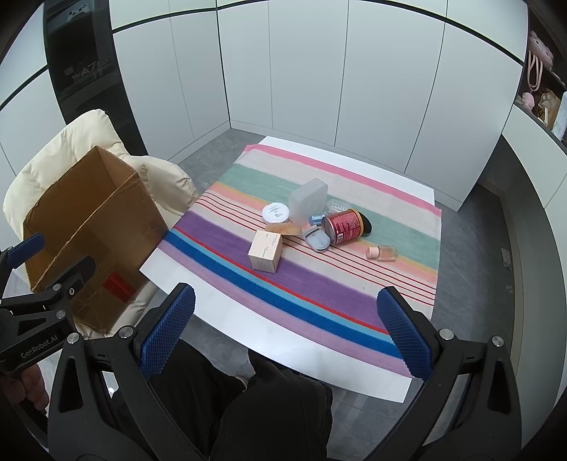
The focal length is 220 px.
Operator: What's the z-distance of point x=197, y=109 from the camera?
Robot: 1283 mm.
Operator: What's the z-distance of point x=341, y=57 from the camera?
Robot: 865 mm.
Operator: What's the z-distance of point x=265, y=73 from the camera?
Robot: 1155 mm.
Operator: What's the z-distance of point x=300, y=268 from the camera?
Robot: 382 mm.
